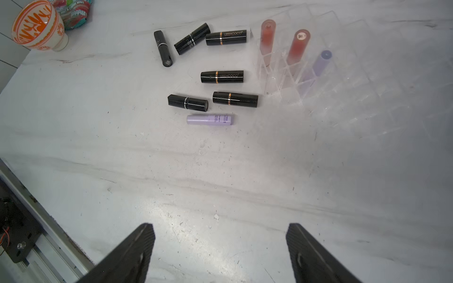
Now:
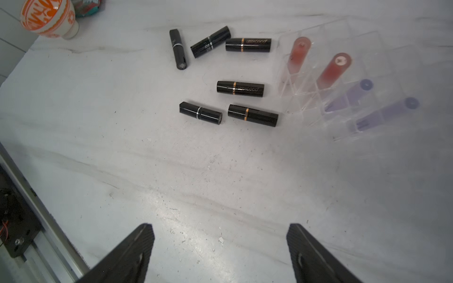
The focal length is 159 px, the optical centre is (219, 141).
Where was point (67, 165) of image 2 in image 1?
[65, 168]
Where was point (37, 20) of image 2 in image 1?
[28, 35]
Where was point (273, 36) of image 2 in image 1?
[247, 28]
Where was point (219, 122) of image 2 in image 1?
[205, 109]
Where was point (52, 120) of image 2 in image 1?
[47, 127]
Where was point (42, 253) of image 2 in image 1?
[44, 255]
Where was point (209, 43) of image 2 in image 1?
[191, 40]
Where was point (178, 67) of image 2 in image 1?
[164, 64]
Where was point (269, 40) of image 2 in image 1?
[244, 31]
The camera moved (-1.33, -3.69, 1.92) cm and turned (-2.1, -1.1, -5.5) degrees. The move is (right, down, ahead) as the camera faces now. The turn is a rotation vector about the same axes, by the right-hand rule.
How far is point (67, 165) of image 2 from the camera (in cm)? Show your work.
Match in image 1: (65, 168)
Lens distortion: small
With the camera's turn undone = (65, 168) rotated by (2.1, 1.1, 5.5) degrees = (70, 147)
Disparity in y = 147 - 165 = -18 px
Pixels from centre = 147 - 141 = 6 px
Depth = (focal length * move down - pixels from centre * move ahead) / disparity = (159 * (-3.69) - 6 * 1.92) / (-18) = (-586.71 - 11.52) / (-18) = -598.23 / (-18) = 33.2 cm
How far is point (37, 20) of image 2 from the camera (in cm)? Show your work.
Match in image 1: (28, 35)
Lens distortion: small, but non-square pixels can throw off triangulation
Estimated depth: about 34.3 cm
